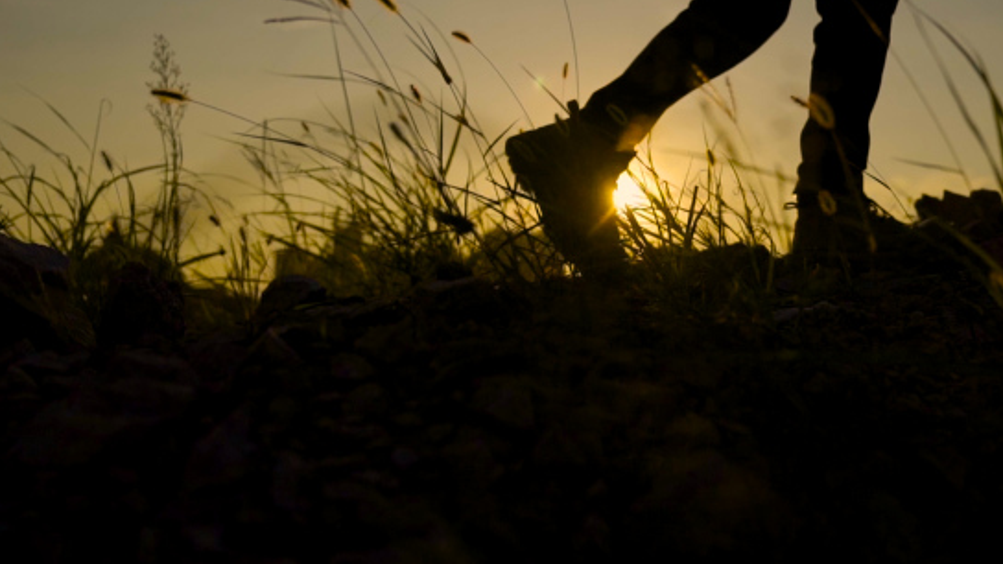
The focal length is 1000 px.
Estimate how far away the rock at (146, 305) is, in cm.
211.1
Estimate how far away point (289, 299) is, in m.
2.172
